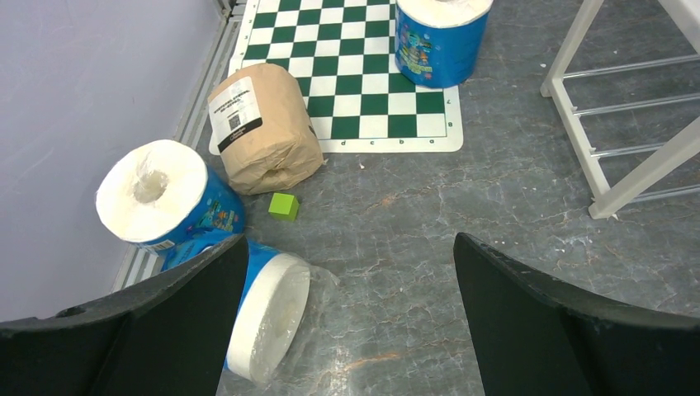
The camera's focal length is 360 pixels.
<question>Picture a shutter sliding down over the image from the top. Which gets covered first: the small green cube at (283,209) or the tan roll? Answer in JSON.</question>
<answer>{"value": "the tan roll"}</answer>
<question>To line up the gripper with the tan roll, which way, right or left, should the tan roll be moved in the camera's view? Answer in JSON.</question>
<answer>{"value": "right"}</answer>
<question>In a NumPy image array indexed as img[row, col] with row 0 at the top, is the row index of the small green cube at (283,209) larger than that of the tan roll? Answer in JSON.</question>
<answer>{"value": "yes"}</answer>
